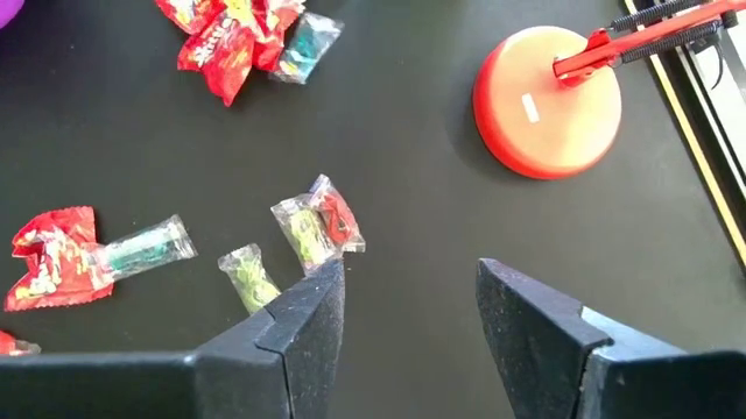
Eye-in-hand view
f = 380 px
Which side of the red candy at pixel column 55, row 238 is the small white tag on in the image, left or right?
right
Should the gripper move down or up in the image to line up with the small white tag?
up
